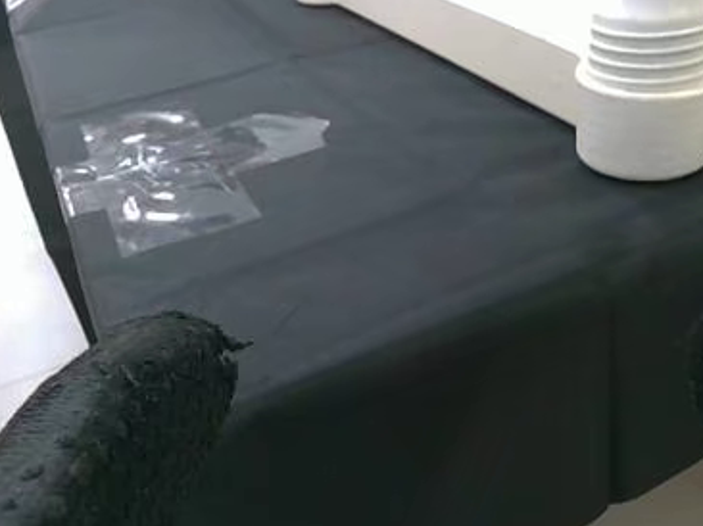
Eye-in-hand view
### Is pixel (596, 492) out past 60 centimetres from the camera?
nope

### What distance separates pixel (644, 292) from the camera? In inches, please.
10.4 inches

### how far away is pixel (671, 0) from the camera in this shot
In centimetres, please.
25.4 centimetres

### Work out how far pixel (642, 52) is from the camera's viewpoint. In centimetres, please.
26.1 centimetres

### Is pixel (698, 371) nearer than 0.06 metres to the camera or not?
nope

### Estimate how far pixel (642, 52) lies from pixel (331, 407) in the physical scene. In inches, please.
6.2 inches

